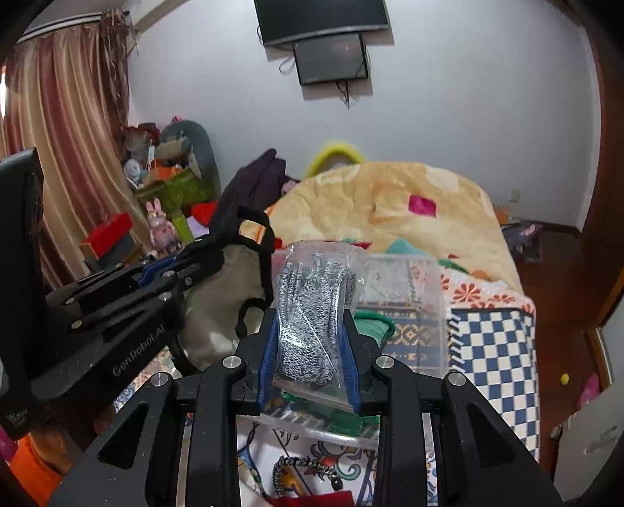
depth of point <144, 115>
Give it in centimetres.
~146.0cm
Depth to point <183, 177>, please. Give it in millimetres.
~1425mm
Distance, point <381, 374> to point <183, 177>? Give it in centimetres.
~170.2cm
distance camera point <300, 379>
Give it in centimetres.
~10.8cm
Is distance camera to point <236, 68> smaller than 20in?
Nope
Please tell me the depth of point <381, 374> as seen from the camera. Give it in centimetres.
~7.0cm
